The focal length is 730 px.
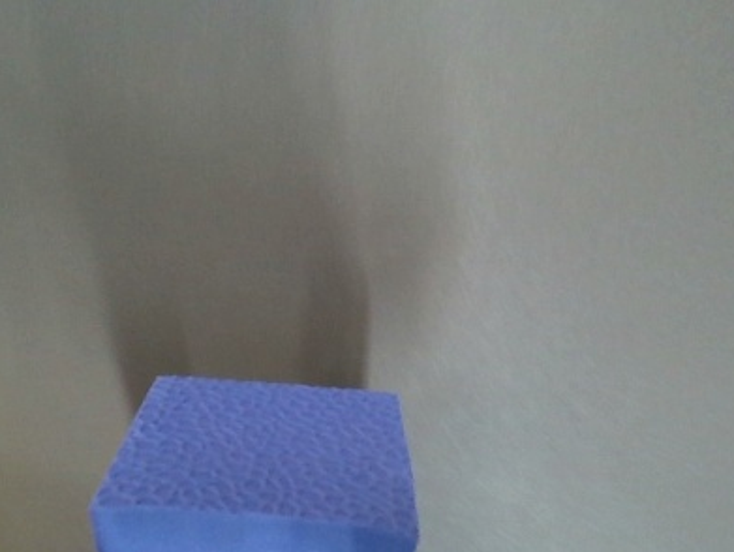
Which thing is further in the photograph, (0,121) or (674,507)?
(674,507)

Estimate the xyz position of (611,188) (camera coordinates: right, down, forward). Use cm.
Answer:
(6.4, -2.3, 20.2)

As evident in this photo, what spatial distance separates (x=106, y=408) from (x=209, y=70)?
0.335 feet

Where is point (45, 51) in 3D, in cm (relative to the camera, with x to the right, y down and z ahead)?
(-8.5, -6.0, 19.1)

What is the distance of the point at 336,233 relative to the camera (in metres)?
0.20

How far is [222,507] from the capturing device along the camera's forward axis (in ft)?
0.39

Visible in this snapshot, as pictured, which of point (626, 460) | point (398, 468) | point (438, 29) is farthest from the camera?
point (626, 460)

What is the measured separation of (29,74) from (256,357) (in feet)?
0.32

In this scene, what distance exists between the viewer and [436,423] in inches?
8.43

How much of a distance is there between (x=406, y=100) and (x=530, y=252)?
53 mm

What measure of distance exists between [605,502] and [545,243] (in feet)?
0.27

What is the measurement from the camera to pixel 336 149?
19.8 cm

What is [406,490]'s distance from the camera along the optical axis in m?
0.13

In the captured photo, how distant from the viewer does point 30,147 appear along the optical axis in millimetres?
195

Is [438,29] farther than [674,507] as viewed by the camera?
No

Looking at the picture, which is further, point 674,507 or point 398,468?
point 674,507

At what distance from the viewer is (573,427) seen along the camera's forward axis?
0.21 m

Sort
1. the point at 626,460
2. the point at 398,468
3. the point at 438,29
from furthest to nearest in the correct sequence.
1. the point at 626,460
2. the point at 438,29
3. the point at 398,468

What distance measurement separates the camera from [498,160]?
7.86 inches

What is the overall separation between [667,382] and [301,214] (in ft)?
0.38

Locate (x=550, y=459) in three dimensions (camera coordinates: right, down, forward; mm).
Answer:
(54, 54, 217)

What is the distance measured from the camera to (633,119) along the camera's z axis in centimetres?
19.8

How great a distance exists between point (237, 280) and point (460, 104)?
0.251 feet
